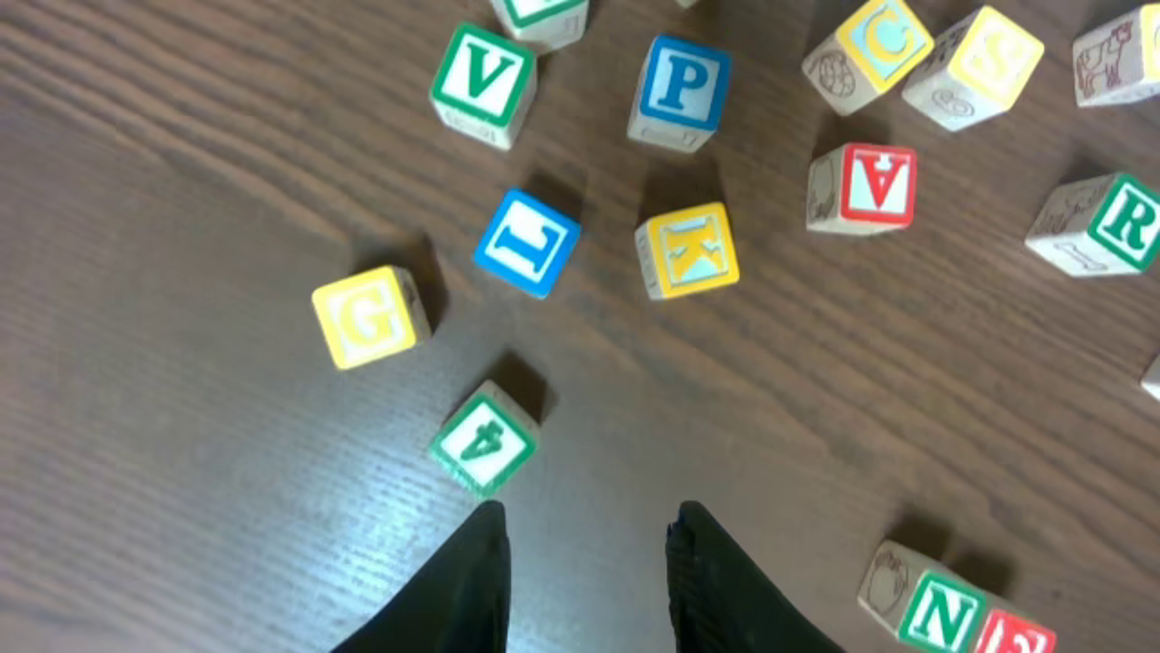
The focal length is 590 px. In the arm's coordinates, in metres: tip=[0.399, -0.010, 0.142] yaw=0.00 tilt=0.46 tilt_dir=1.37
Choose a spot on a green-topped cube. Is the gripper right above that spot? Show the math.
Green-topped cube: pixel (484, 443)
Spot straight below the gripper: (546, 404)
Offset right in the image ≈ -0.023 m
Offset up in the image ≈ -0.010 m
Image right, in the arm's axes = (cos(yaw), sin(yaw)) = (cos(0.00), sin(0.00)) = (1.000, 0.000)
Image up, in the arm's axes = (-sin(yaw), cos(yaw)) = (0.000, 1.000)
Move = offset right × image right + offset up × image up = -0.023 × (1.000, 0.000) + (-0.010) × (0.000, 1.000) = (-0.023, -0.010) m
Target = tip + move = (0.399, -0.010) + (-0.023, -0.010) = (0.376, -0.020) m
Distance to move = √((-0.023)² + (-0.010)²) = 0.025 m
Lined up (within 0.02 m)? 0.025 ≥ 0.02, so no
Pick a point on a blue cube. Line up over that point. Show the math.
Blue cube: pixel (530, 238)
Spot straight below the gripper: (546, 404)
Offset right in the image ≈ -0.008 m
Offset up in the image ≈ 0.064 m
Image right, in the arm's axes = (cos(yaw), sin(yaw)) = (cos(0.00), sin(0.00)) = (1.000, 0.000)
Image up, in the arm's axes = (-sin(yaw), cos(yaw)) = (0.000, 1.000)
Move = offset right × image right + offset up × image up = -0.008 × (1.000, 0.000) + 0.064 × (0.000, 1.000) = (-0.008, 0.064) m
Target = tip + move = (0.399, -0.010) + (-0.008, 0.064) = (0.391, 0.054) m
Distance to move = √((-0.008)² + 0.064²) = 0.064 m
Lined up before the move (within 0.02 m)? 0.064 ≥ 0.02, so no
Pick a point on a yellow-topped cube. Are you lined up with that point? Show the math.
Yellow-topped cube: pixel (368, 307)
Spot straight below the gripper: (546, 404)
Offset right in the image ≈ -0.065 m
Offset up in the image ≈ 0.039 m
Image right, in the arm's axes = (cos(yaw), sin(yaw)) = (cos(0.00), sin(0.00)) = (1.000, 0.000)
Image up, in the arm's axes = (-sin(yaw), cos(yaw)) = (0.000, 1.000)
Move = offset right × image right + offset up × image up = -0.065 × (1.000, 0.000) + 0.039 × (0.000, 1.000) = (-0.065, 0.039) m
Target = tip + move = (0.399, -0.010) + (-0.065, 0.039) = (0.334, 0.029) m
Distance to move = √((-0.065)² + 0.039²) = 0.076 m
Lined up (within 0.02 m)? 0.076 ≥ 0.02, so no
